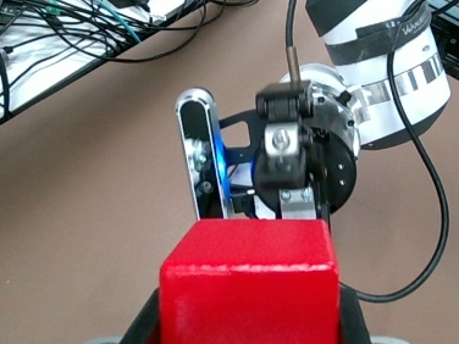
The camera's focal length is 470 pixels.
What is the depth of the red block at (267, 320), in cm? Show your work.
True size ≈ 5.0 cm
Opposite edges: (160, 320), (338, 320)
Size in the image = 338 − 160 = 178 px
Depth = focal length × true size ÷ size in the image = 470 × 5.0 ÷ 178 = 13.2 cm
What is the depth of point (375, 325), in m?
0.623
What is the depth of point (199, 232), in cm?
16.4
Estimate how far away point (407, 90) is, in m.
0.440
